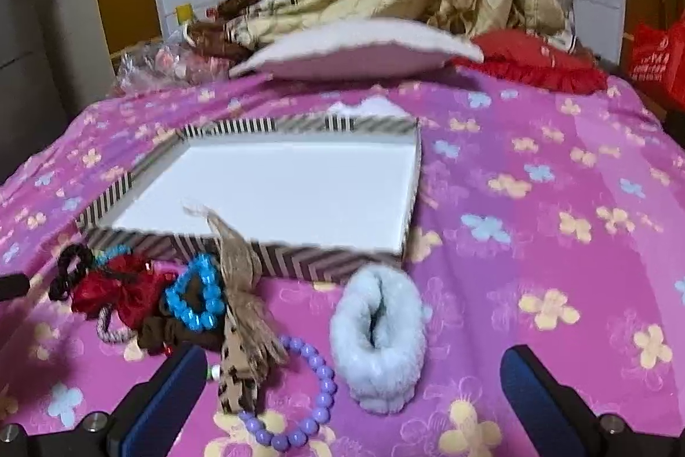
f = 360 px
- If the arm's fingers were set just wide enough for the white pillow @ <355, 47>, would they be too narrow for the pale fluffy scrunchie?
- No.
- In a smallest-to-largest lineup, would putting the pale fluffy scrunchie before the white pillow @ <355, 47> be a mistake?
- No.
